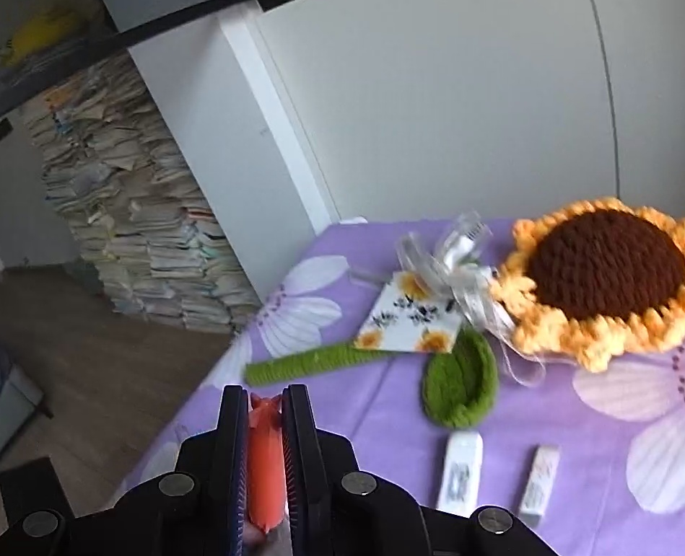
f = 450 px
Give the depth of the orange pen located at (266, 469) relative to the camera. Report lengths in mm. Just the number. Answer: 115
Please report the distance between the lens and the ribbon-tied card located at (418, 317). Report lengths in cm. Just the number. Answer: 37.2
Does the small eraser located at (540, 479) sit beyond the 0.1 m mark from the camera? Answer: Yes
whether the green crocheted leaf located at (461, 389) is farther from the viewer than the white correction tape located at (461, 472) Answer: Yes
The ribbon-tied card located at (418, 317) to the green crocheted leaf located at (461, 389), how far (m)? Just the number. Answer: 0.078
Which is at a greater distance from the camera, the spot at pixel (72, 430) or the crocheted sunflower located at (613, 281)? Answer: spot at pixel (72, 430)
